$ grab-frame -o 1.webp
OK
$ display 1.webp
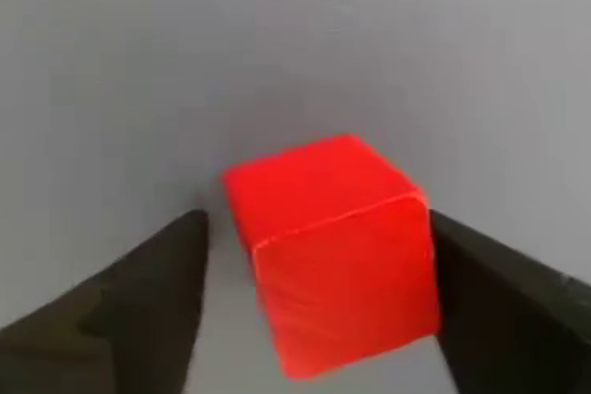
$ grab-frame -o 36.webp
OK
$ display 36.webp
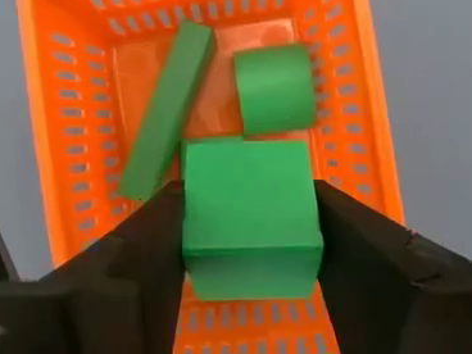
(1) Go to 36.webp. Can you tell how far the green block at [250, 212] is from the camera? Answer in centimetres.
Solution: 8.8 centimetres.
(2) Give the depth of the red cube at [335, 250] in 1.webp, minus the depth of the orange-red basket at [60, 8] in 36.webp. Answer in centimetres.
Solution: -7.5 centimetres.
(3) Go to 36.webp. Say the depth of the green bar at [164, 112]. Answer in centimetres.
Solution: 17.0 centimetres.
